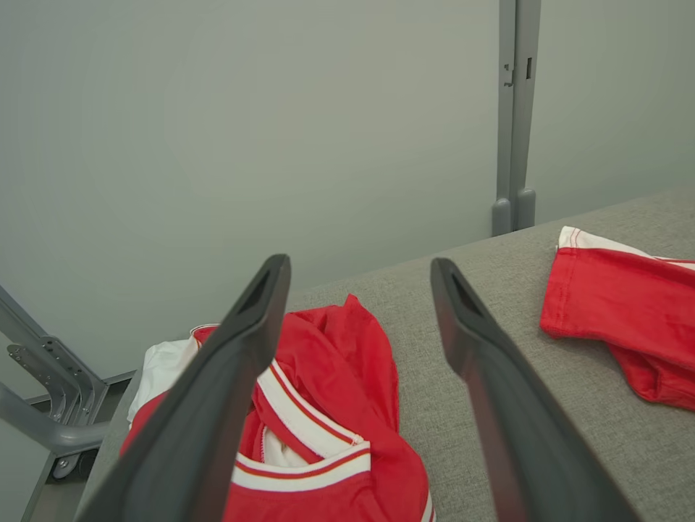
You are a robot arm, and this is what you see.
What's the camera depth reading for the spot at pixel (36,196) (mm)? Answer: 507
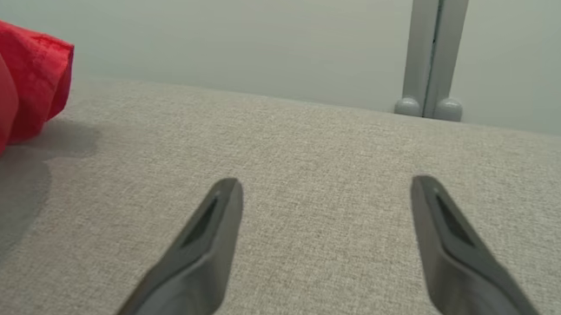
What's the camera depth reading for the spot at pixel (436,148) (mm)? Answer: 278
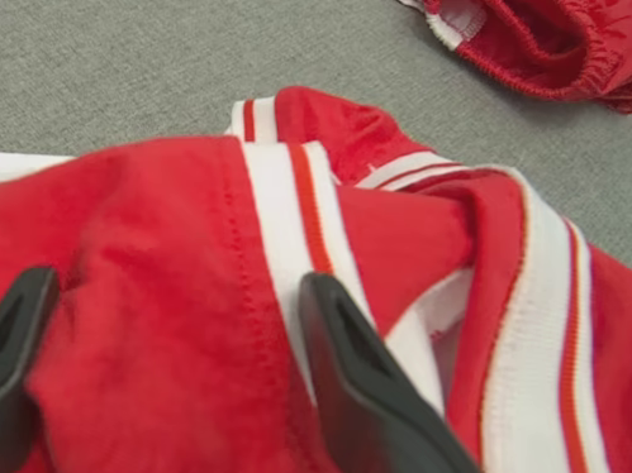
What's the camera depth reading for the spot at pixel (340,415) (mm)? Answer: 90
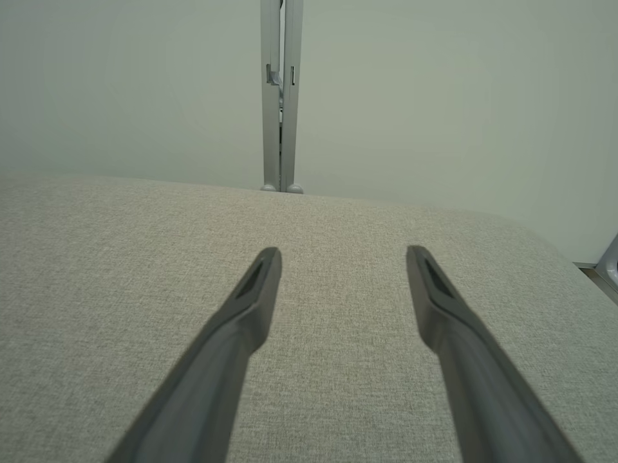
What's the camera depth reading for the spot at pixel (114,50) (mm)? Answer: 580
